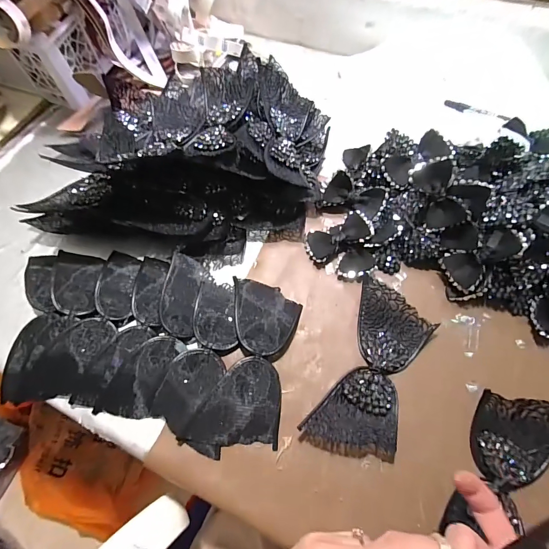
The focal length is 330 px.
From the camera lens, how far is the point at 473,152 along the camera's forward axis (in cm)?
44.7

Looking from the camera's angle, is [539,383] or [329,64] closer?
[539,383]

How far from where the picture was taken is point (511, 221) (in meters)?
0.388

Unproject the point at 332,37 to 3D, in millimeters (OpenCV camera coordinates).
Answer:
(121, -493, 690)

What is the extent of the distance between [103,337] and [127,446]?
0.129 metres

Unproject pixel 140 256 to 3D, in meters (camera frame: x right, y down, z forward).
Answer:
(-0.195, -0.027, 0.486)

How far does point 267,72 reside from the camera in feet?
1.630

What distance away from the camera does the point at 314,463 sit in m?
0.354

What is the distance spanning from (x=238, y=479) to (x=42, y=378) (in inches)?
10.11

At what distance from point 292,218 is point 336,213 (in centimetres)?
6.9

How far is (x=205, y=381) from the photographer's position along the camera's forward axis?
1.251 ft

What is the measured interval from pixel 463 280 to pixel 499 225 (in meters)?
0.076

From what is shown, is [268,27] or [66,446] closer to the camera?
[268,27]

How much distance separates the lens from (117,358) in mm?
395

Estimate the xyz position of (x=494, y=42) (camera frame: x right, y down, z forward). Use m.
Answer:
(0.374, -0.395, 0.566)

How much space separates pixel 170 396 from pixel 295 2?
0.760m

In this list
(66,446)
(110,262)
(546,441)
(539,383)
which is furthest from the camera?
(66,446)

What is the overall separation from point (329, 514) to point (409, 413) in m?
0.140

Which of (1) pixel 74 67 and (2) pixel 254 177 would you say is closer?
(2) pixel 254 177

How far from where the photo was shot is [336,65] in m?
0.684

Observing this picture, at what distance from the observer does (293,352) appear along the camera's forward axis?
411mm

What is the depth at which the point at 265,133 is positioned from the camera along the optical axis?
486 millimetres

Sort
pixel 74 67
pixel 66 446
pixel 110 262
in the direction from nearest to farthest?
pixel 110 262, pixel 74 67, pixel 66 446
